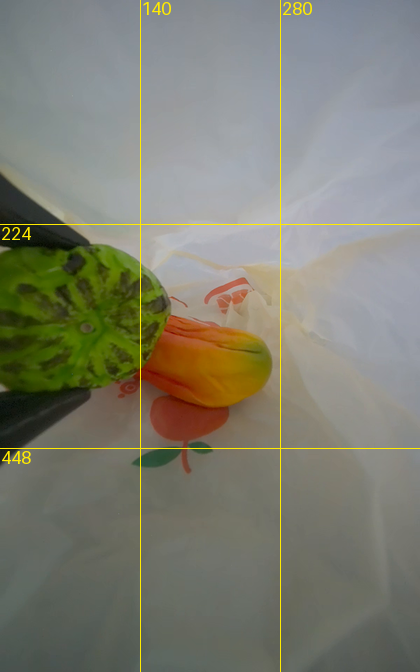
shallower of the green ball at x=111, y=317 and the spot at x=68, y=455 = green ball at x=111, y=317
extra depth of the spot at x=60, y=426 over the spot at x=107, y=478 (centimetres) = 2.7
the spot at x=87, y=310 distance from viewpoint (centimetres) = 7.6
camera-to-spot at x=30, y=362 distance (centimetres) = 7.1
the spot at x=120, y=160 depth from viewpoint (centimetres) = 41.5
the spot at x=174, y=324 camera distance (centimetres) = 13.0
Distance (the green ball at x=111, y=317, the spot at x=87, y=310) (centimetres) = 0.7
